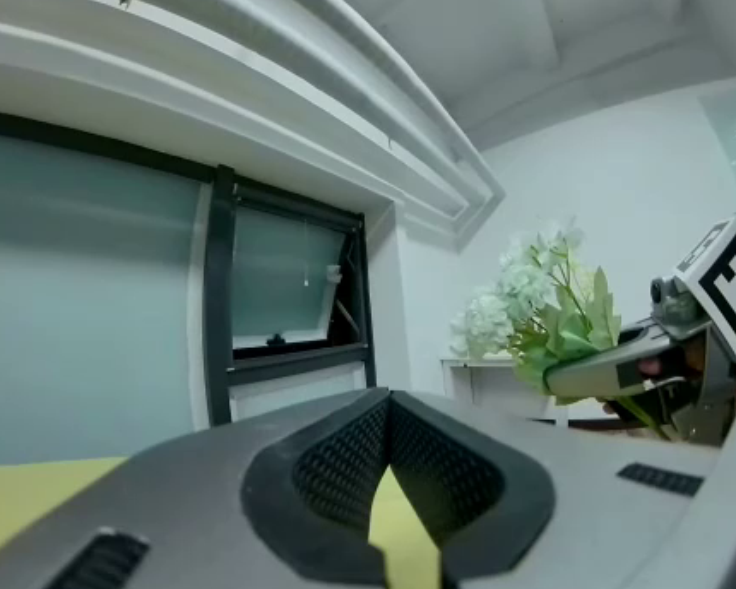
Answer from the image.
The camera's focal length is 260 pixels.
What distance is the spot at (214, 276) from the camera at?
Answer: About 0.9 m.
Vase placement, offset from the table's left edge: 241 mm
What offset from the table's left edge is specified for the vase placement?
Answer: The specified offset is 241 mm.
What is the distance between the camera and the spot at (502, 377)?
Answer: About 1.9 m.
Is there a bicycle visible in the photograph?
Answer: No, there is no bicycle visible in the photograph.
Tell me the distance from the viewpoint to the flowers at (545, 315).
Answer: About 0.2 m.
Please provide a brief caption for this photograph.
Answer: Grippers and pale flowers near a window
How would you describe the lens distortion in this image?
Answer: Strong wide-angle, fisheye-like curvature
